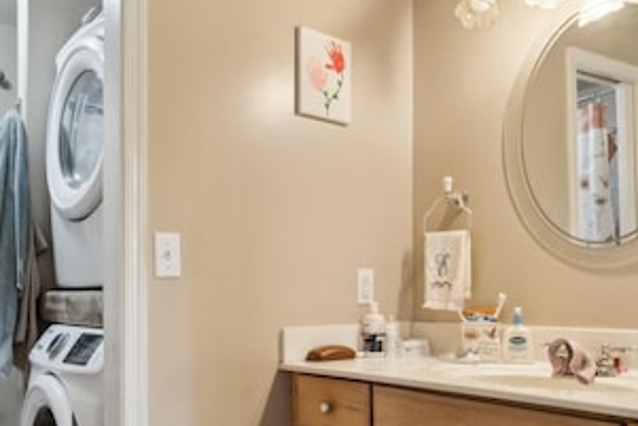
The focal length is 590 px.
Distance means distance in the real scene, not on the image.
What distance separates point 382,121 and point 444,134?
0.69 ft

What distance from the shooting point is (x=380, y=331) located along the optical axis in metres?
1.86

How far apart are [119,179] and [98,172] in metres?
0.46

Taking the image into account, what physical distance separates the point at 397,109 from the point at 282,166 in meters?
0.55

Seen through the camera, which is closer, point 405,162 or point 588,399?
point 588,399

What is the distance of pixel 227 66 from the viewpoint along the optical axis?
1710 millimetres

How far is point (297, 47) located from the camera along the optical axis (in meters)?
1.87

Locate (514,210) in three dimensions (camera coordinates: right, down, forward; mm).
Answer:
(590, 4, 1828)

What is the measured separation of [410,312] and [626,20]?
105cm

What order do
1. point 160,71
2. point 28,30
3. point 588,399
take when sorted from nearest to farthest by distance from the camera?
point 588,399
point 160,71
point 28,30

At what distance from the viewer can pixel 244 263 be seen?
1658mm

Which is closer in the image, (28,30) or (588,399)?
(588,399)

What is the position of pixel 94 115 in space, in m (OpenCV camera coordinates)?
(-0.77, -0.32, 2.07)

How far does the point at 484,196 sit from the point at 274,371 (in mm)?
861

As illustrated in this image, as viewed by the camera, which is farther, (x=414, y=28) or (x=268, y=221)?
(x=414, y=28)

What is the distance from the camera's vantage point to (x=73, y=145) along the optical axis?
214 centimetres

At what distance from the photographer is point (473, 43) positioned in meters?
2.01

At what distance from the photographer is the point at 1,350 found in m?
2.07

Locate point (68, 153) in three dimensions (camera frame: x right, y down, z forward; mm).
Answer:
(-897, -200, 2147)

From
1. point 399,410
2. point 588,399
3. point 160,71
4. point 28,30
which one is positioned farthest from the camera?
point 28,30

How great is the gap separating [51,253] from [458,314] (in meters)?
1.58

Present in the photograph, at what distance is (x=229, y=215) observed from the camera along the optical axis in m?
1.65

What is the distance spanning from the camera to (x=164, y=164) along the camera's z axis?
1.54 meters
